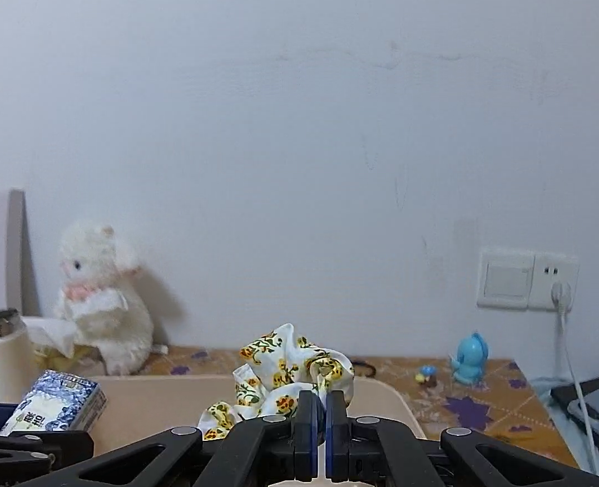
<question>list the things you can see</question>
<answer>A white plush toy, a floral cloth, a blue and white packet, a tan tray, a small blue figurine, a wall switch, and a socket with a plug and cable.</answer>
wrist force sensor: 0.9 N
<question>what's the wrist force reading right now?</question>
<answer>The wrist force sensor reads 0.9 N.</answer>
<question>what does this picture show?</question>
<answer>A black gripper in front of a bunched floral cloth, with a tray, a plush toy and a blue figurine near a plain pale wall.</answer>
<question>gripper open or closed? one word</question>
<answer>Closed</answer>
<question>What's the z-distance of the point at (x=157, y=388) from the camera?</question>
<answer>32.7 cm</answer>
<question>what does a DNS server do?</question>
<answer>It translates domain names into IP addresses.</answer>
